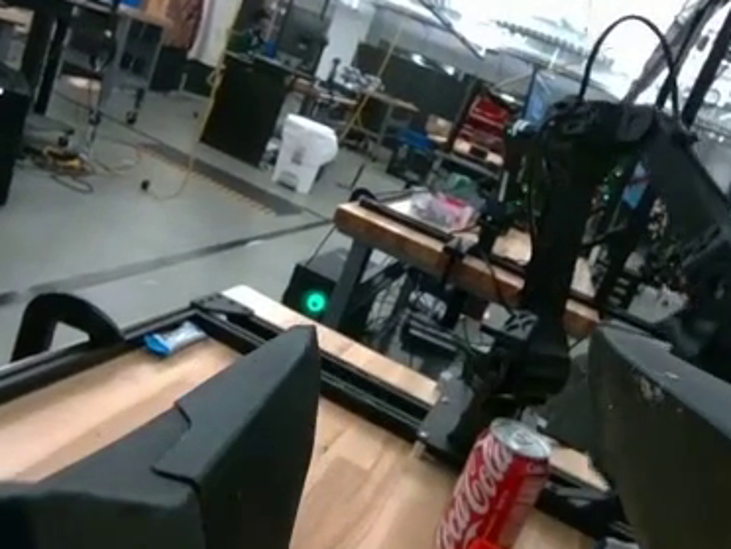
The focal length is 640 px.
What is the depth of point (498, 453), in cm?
51.5
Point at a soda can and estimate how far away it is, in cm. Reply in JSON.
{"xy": [506, 471], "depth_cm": 50.9}
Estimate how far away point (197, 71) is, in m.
6.122
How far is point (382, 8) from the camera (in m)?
5.526
